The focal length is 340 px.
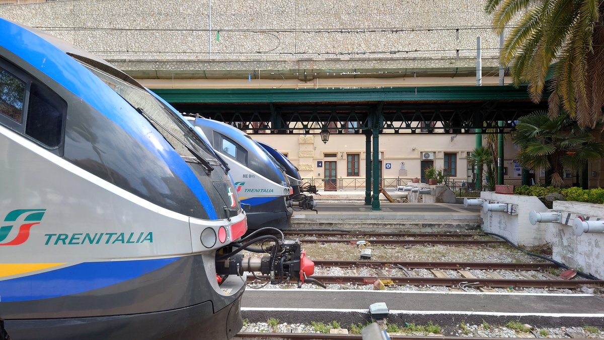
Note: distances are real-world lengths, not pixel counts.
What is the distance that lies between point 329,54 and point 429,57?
811 centimetres

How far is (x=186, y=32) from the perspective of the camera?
1182 inches

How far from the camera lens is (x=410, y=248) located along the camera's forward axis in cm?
938

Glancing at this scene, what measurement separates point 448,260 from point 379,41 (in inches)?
1006

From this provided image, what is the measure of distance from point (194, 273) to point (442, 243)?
8909 millimetres

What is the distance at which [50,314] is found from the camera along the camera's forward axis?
7.00ft

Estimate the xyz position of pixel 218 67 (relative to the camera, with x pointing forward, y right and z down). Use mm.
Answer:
(26016, -6450, -7950)

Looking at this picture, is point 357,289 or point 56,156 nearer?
point 56,156

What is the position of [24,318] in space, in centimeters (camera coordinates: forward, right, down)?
(212, -175, 93)

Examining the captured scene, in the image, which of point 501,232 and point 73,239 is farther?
point 501,232

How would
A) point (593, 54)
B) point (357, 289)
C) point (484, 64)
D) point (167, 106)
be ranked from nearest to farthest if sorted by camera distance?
point (167, 106), point (357, 289), point (593, 54), point (484, 64)

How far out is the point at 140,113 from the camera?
8.43 ft

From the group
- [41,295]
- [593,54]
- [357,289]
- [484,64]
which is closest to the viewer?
[41,295]

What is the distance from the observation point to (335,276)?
6.53 meters

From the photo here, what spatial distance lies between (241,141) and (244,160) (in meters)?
0.51

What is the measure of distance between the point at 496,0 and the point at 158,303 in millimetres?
13196

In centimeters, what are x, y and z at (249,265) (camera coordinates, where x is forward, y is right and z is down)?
(301, -47, 86)

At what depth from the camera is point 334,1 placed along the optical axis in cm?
3003

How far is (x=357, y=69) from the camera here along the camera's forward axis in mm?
25203

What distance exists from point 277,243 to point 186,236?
926 millimetres

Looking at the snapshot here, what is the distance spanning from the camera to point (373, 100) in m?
13.6

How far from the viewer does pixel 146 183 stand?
2.28 m

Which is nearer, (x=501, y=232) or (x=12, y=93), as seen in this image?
(x=12, y=93)
